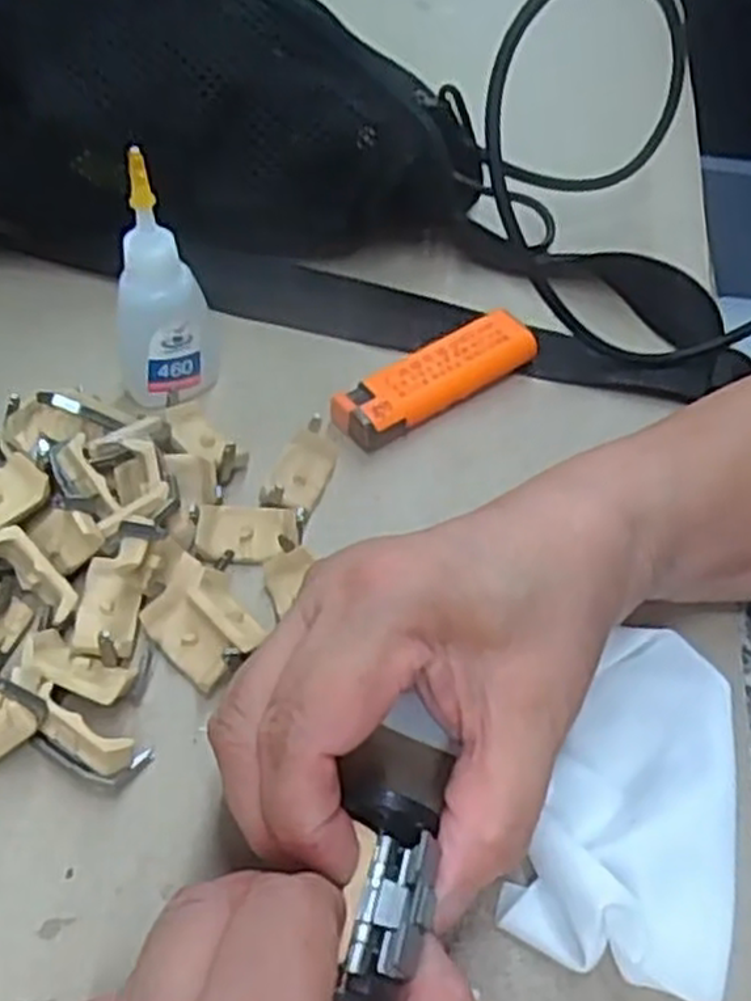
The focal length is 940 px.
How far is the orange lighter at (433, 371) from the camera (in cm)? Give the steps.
Endpoints: (339, 429), (527, 327)
Physical size ≈ 7.8 cm
Apparent size = √((527 − 339)² + (429 − 327)²) = 214 px
Distance from the camera = focal length × physical size ÷ apparent size = 940 × 7.8 ÷ 214 = 34.3 cm
